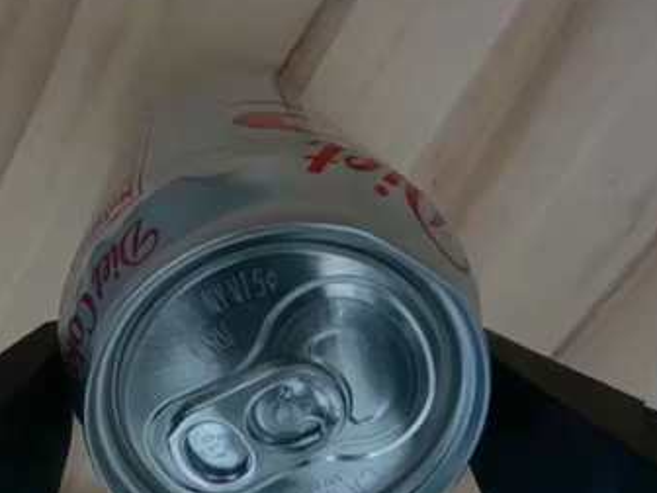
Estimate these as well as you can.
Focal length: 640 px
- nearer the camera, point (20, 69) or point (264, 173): point (264, 173)
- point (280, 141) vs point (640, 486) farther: point (280, 141)
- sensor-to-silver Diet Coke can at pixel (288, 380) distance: 8.1 centimeters
